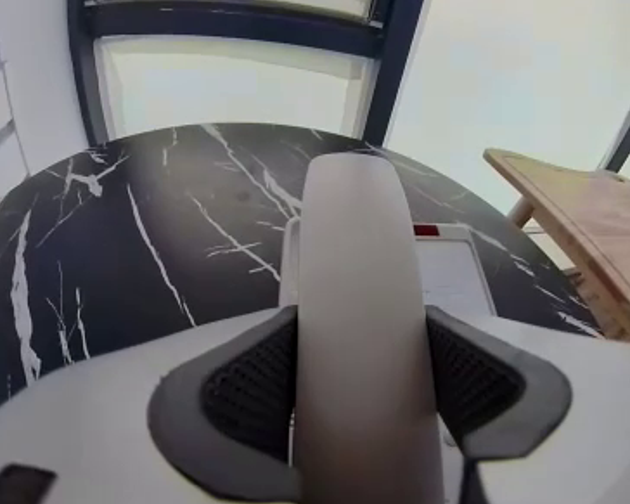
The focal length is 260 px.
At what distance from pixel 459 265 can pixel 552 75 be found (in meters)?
1.16

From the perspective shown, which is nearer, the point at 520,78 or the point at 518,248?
the point at 518,248

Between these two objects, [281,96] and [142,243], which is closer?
[142,243]

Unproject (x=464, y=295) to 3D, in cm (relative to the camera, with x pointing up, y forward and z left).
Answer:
(-3.8, 18.1, -11.0)

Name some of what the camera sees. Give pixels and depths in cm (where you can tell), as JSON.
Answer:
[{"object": "black marble table", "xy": [73, 258]}, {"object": "pale telephone handset", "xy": [359, 258], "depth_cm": 10.2}]

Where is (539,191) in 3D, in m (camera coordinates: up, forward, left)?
(0.093, 0.376, -0.422)

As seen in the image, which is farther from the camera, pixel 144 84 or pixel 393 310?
pixel 144 84

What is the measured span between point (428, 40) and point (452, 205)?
0.64 meters

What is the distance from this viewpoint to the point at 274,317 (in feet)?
0.33

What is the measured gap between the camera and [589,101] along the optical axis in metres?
0.68

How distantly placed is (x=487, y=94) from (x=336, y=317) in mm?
1050

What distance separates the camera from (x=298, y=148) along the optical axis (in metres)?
0.42

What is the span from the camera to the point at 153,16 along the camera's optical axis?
18.82 inches

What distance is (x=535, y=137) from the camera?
0.85m

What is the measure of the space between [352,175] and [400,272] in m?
0.05

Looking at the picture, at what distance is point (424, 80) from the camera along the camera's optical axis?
682mm

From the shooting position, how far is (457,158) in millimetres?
929

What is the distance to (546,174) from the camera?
0.44 meters
